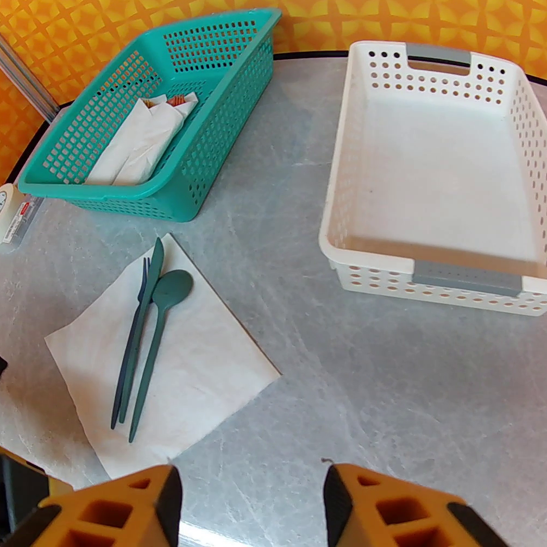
> Which direction and how far sideways to align the fingertips with the white basket at <339, 155> (centimetres)?
Right: 7.0 centimeters.
> How far apart are the jaw tips and the teal basket at <82, 189> (centimetres)?
31.2 centimeters.
> Left or right of the gripper: the utensils?
Left.
> In this image, how far are the gripper's fingertips from the spoon (centimetres)?
27.9 centimeters.
> How far am I from the paper napkin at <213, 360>, measured at the fingertips (centimetres)?
23.1 centimeters.
> If the hand keeps moving straight where it points, how far until the fingertips are level with the utensils (centimetres)?
22.7 centimeters.
